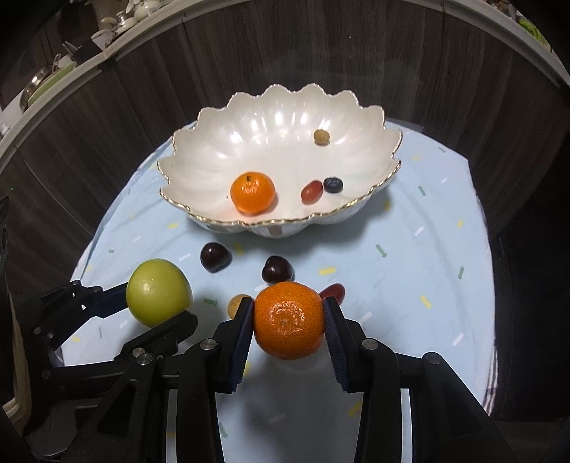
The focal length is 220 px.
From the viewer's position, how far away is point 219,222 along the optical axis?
0.166 meters

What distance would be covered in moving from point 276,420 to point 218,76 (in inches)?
27.01

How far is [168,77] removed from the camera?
44.5 cm

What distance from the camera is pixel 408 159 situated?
26.7 cm

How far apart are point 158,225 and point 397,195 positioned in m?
0.303

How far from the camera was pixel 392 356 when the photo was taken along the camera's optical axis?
2.68 inches

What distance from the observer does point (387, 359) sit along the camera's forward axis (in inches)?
2.64

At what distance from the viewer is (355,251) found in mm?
206

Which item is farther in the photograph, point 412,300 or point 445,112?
point 445,112

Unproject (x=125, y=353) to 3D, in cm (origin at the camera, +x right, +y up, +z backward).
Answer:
(-8.2, -5.5, -7.8)

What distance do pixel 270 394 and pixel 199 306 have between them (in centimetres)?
10.6

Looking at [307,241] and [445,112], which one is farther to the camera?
[445,112]

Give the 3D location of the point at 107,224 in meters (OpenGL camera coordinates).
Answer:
(-0.296, 0.034, -0.269)

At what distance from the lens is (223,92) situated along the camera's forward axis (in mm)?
482

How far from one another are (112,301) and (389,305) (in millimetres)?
223

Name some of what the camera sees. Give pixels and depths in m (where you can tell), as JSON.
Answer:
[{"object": "small tan fruit", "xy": [237, 303]}, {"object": "light blue cloth", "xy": [427, 249], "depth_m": 0.194}, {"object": "apple", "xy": [157, 292], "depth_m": 0.114}, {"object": "tangerine", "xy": [289, 321], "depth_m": 0.105}, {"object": "dark red grape", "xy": [335, 292]}]

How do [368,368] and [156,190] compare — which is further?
[156,190]

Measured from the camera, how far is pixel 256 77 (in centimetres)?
42.8
